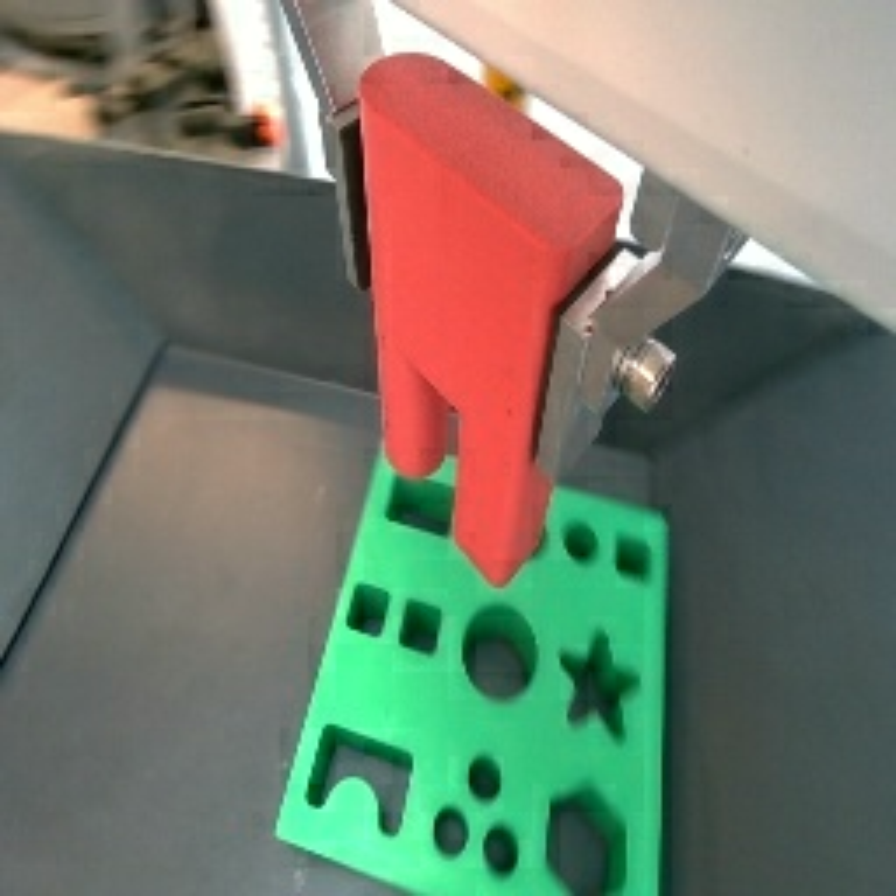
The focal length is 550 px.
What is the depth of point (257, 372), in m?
0.545
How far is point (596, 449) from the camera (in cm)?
51.0
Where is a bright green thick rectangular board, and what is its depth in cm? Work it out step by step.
Location: (519, 708)
Edges: (326, 654), (658, 728)
Size in pixels = √((658 − 326)² + (728 − 654)²) = 340 px
Actual size ≈ 22.5 cm
Distance from the camera = focal length × actual size / size in pixels = 550 × 22.5 / 340 = 36.4 cm
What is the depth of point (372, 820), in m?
0.334
